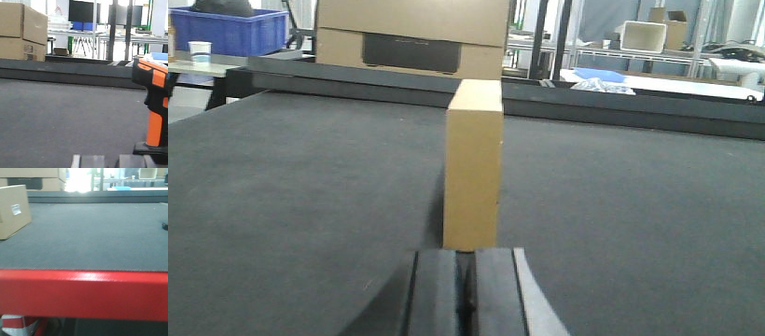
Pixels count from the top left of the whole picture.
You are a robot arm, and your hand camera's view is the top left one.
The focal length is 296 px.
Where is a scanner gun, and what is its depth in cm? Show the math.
Pixel: (159, 107)
Opposite edges: (159, 62), (159, 163)
Apparent size = 163 - 62 = 101 px
True size: about 17.4 cm
Distance = focal length * true size / apparent size = 296 * 17.4 / 101 = 51.0 cm
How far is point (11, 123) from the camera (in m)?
0.69
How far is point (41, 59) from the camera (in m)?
1.44
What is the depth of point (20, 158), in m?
0.53
